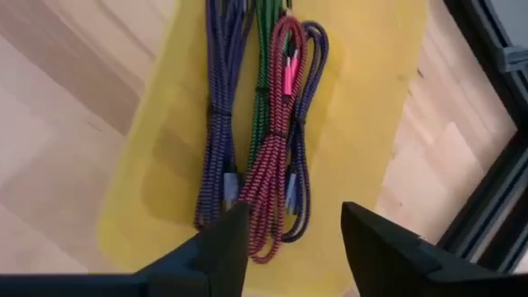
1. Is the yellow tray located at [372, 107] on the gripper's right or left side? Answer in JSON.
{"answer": "right"}
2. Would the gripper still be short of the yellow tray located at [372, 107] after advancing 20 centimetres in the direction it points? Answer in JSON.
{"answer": false}
